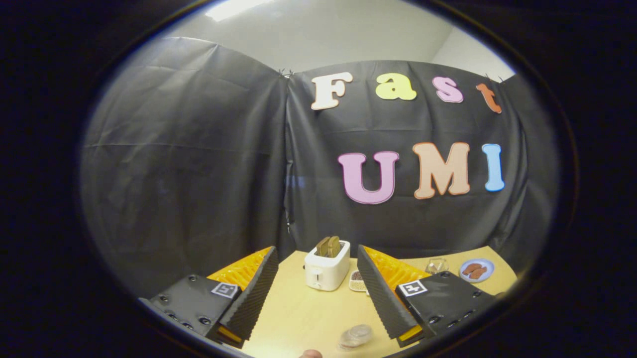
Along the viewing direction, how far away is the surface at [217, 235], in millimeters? Somewhere near 561 millimeters.
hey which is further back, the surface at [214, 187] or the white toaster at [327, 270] The surface at [214, 187], by depth.
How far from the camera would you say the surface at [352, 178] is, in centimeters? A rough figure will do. Roughly 86 centimeters.
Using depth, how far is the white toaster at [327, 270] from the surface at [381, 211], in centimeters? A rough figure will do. About 49 centimeters apart.
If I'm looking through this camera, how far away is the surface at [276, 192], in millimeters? The depth is 889 millimeters.
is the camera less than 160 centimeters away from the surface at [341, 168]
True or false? true
